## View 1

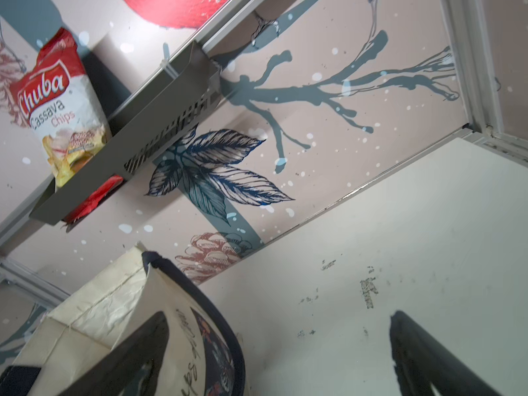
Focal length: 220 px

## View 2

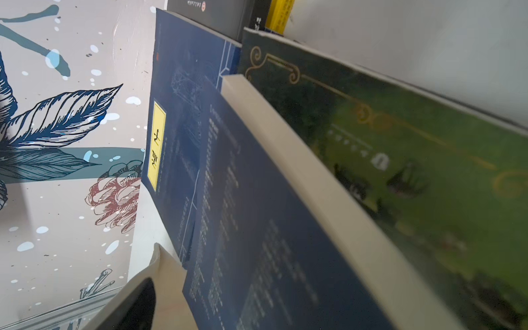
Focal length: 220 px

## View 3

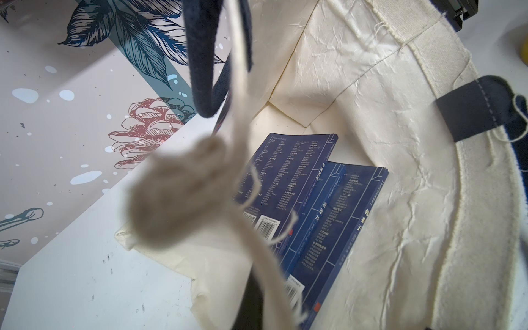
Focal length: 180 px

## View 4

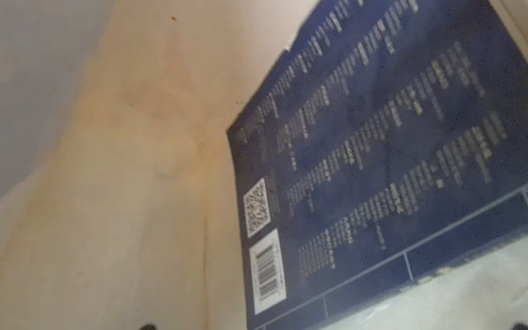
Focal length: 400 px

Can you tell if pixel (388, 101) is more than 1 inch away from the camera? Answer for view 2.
Yep.
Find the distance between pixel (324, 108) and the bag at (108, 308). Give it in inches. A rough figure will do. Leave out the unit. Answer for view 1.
20
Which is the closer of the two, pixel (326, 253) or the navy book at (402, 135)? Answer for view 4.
navy book at (402, 135)
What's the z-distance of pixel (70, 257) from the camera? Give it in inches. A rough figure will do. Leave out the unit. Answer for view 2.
24
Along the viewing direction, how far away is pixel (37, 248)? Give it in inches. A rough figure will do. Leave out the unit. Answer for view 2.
21
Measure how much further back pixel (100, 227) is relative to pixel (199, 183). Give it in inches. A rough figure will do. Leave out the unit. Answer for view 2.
17
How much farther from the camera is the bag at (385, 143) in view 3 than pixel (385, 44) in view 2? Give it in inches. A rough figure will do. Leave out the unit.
4
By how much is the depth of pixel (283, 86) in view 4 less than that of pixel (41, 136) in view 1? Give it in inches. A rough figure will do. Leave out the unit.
8
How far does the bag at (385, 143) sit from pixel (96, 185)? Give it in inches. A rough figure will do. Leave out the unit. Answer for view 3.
27
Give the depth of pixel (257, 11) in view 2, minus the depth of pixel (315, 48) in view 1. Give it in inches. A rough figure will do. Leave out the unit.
-11
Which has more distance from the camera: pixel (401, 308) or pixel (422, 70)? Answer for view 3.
pixel (422, 70)
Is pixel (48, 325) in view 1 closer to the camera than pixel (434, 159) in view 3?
Nope.
